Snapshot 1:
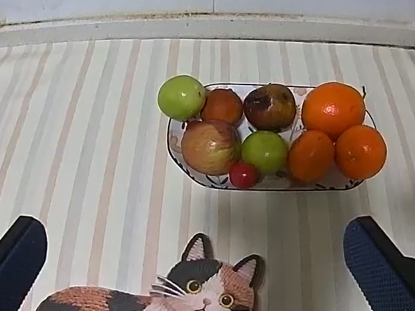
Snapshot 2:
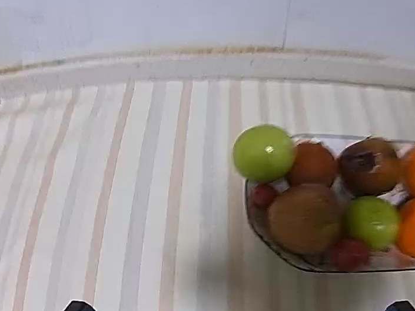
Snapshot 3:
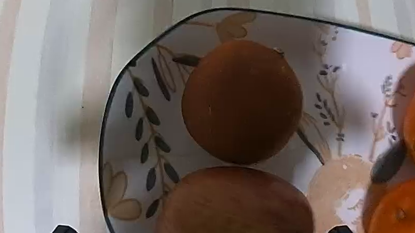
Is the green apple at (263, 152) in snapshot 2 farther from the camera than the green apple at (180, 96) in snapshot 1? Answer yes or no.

no

